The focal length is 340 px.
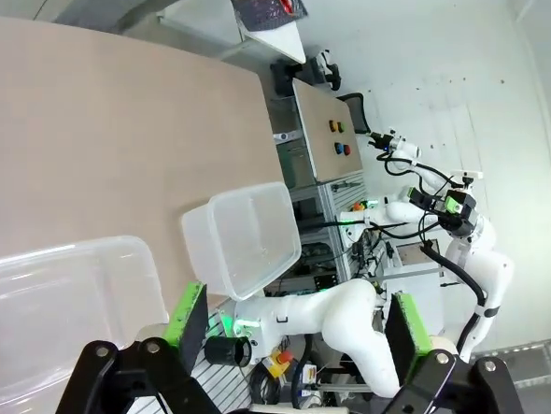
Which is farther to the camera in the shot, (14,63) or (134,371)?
(14,63)

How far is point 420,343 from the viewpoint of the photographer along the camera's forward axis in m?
0.10

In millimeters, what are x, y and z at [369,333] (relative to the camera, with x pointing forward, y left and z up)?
(784, -234, -314)

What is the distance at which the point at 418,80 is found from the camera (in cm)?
281.7

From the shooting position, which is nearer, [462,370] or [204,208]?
[462,370]

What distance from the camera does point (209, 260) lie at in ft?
2.04

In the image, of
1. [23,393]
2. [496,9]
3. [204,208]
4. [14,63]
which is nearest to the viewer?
[23,393]

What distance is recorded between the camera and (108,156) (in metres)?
0.54

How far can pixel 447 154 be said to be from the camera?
284.9 centimetres

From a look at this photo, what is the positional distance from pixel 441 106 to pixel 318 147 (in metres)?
1.65

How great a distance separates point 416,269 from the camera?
1.90 m

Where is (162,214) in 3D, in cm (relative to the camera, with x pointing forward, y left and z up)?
(63.0, 21.7, -1.4)

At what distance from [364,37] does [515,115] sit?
1618 millimetres

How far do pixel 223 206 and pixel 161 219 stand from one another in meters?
0.20

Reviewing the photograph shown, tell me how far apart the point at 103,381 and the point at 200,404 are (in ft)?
0.11

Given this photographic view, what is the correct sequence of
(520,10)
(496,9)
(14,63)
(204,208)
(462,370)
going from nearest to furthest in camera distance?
(462,370) → (14,63) → (204,208) → (520,10) → (496,9)

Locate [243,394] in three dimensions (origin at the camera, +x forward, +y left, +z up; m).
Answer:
(0.916, 0.100, -0.568)

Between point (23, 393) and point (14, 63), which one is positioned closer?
point (23, 393)

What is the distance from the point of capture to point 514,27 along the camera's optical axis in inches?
89.05

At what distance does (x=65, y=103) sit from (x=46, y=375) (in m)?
0.42

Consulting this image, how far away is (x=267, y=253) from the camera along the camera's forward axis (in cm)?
93.4

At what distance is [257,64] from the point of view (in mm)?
2594

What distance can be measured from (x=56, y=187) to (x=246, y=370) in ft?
2.54
